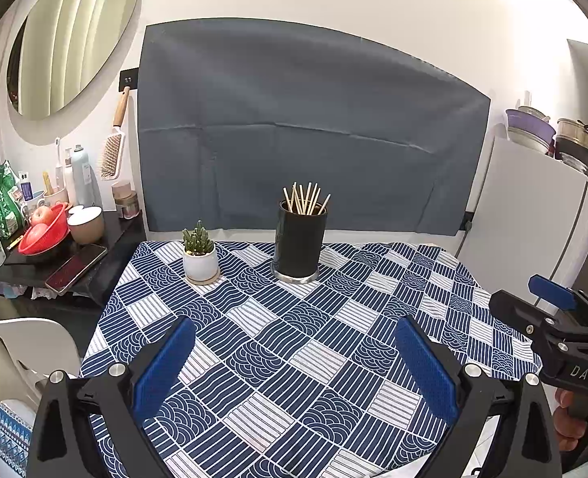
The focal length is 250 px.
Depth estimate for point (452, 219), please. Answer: 87.2 centimeters.
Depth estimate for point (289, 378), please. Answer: 34.2 centimeters.
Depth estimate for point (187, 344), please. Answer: 9.7 centimeters.
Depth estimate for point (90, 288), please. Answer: 36.1 centimeters.
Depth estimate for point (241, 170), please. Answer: 64.8 centimeters.
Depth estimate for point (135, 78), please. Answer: 45.8 centimeters.
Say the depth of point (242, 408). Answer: 28.4 centimeters.
